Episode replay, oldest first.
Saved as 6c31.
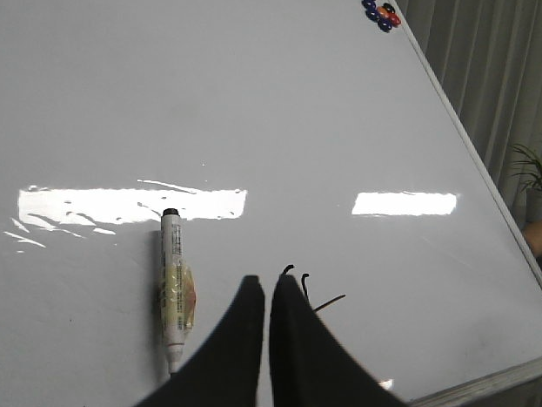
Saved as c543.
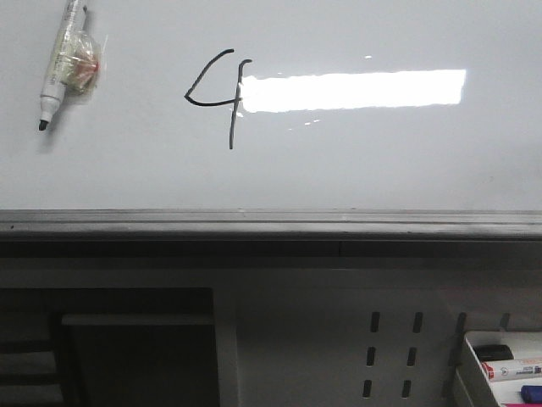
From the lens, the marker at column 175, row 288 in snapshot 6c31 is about 30.2cm away.
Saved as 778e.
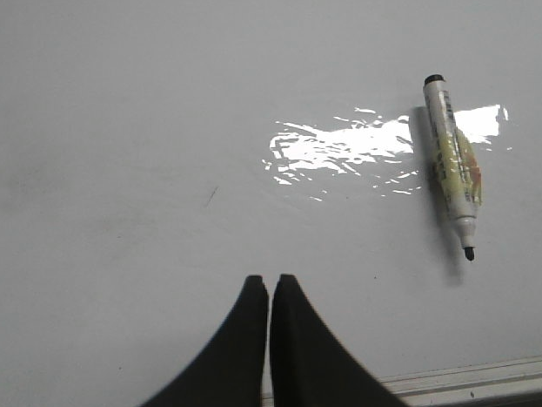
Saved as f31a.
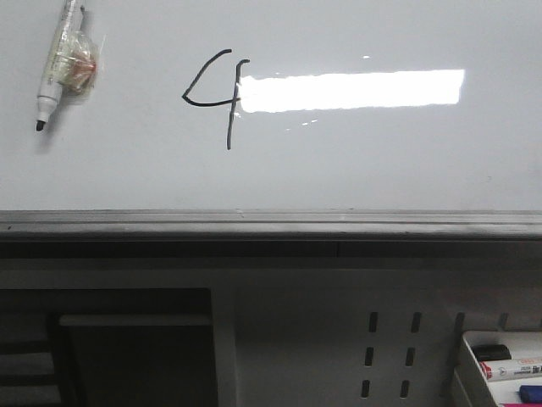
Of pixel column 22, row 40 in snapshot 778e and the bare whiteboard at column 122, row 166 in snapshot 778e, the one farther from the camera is pixel column 22, row 40 in snapshot 778e.
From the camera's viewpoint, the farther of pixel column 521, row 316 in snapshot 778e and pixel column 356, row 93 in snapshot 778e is pixel column 356, row 93 in snapshot 778e.
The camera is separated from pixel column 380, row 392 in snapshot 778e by 6.8cm.
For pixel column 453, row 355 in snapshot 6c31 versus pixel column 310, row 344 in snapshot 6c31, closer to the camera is pixel column 310, row 344 in snapshot 6c31.
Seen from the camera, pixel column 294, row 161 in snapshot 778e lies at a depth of 31.0cm.
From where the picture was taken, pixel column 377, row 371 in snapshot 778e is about 25.8cm away.
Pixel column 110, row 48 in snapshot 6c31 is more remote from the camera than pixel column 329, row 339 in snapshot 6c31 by 33.7cm.
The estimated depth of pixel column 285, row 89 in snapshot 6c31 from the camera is 52.6cm.
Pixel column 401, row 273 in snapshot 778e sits 27.7cm from the camera.
